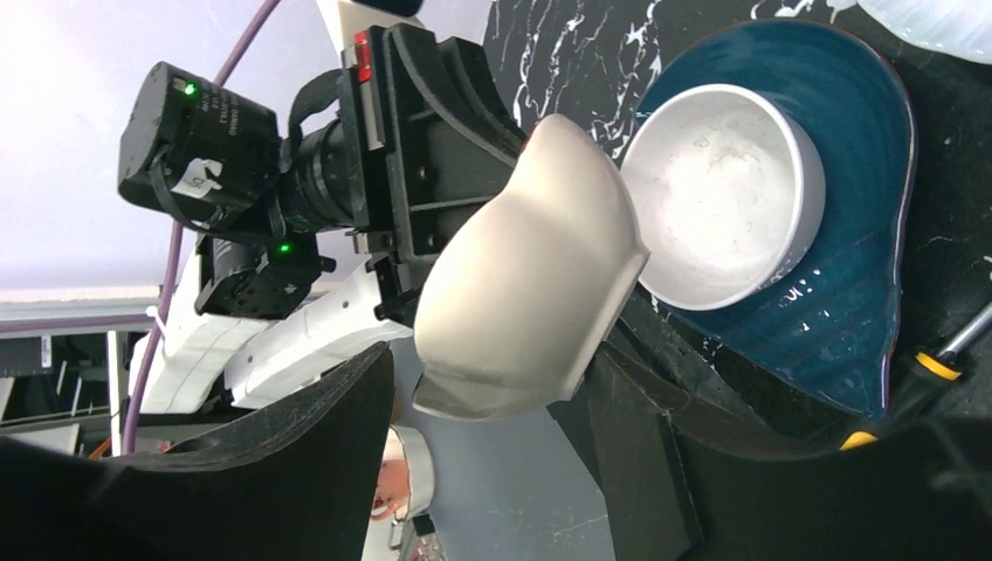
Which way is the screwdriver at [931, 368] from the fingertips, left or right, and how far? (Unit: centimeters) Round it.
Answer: 18 cm to the right
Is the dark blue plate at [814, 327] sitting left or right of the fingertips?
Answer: Right
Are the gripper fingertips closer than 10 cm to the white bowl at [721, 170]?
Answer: No
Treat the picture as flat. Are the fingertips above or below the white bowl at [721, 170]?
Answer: Below
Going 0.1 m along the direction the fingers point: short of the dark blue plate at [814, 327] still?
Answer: No
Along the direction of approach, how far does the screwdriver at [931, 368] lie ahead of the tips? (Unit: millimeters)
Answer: 22 mm
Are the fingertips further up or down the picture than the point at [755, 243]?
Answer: Down
